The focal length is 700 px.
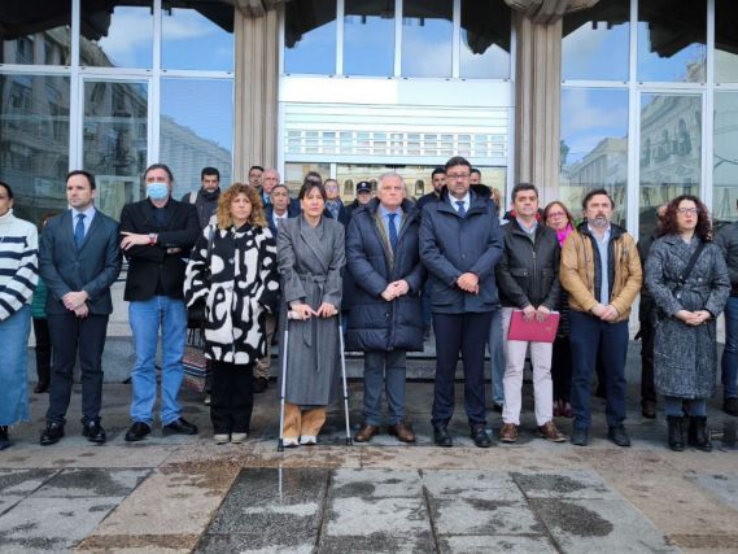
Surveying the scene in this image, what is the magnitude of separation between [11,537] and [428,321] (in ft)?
16.0

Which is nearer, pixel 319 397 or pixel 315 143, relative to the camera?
pixel 319 397

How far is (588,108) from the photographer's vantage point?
1029 centimetres

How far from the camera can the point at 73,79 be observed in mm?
10206

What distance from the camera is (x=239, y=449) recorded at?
17.0 ft

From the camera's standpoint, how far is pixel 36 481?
14.4ft

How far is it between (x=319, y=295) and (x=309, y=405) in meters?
0.83

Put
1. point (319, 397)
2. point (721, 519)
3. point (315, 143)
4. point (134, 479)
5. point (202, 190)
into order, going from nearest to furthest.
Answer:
point (721, 519)
point (134, 479)
point (319, 397)
point (202, 190)
point (315, 143)

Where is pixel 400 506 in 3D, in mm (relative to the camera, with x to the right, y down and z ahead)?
(173, 1272, 3874)

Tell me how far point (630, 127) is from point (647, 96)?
563 mm

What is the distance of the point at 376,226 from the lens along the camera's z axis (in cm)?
548

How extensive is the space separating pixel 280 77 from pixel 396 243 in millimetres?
5637

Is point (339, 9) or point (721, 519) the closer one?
point (721, 519)

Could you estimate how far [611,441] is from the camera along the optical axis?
545 centimetres

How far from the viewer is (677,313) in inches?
204

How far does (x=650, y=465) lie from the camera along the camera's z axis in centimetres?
480

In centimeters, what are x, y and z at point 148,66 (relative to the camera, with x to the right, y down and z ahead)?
(-320, -305, 1026)

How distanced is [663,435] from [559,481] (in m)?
1.85

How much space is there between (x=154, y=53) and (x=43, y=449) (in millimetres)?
6758

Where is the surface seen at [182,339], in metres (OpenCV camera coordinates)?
(-1.51, 0.50, 5.72)

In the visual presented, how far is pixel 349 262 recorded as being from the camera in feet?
17.8

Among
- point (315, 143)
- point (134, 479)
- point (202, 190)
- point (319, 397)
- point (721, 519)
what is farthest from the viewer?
point (315, 143)

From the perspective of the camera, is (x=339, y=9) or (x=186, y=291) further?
(x=339, y=9)
